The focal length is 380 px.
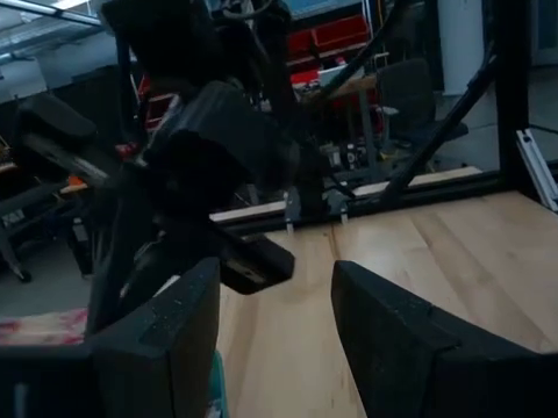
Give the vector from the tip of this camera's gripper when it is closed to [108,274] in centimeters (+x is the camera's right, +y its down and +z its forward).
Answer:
(-8.8, 1.4, 7.5)

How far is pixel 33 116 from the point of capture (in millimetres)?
184

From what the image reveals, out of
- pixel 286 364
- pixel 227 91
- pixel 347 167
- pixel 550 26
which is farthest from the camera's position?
pixel 550 26

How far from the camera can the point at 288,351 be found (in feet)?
1.394

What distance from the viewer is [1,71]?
4.499 m

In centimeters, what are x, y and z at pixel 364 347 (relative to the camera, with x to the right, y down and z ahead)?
(1.9, 3.1, 8.5)

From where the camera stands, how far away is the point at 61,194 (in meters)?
3.357

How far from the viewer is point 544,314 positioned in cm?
40.5

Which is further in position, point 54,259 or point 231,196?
point 54,259

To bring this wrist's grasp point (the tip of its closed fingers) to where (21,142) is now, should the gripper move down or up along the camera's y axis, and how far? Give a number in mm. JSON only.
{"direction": "up", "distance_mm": 58}

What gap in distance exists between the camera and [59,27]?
14.205ft

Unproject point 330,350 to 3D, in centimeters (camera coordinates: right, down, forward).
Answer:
(5.6, 15.4, 41.4)

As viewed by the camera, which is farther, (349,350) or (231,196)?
(231,196)

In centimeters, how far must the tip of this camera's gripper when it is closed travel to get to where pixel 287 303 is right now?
42.3

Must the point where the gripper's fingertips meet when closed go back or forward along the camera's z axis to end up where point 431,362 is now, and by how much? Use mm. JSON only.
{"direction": "back", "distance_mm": 49}

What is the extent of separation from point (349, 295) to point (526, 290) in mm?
446

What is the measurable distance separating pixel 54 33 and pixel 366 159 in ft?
13.543

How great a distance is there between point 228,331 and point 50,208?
375.1 centimetres

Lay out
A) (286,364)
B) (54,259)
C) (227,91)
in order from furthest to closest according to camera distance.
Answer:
(54,259)
(286,364)
(227,91)

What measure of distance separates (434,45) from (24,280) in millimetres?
5111

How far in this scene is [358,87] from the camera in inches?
98.09

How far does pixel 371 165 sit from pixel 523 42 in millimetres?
2327

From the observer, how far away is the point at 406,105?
10.567ft

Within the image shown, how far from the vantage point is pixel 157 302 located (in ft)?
0.245

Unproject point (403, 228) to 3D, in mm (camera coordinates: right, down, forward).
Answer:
(212, 33, 663)

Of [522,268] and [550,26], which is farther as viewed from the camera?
[550,26]

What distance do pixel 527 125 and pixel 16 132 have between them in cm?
73.0
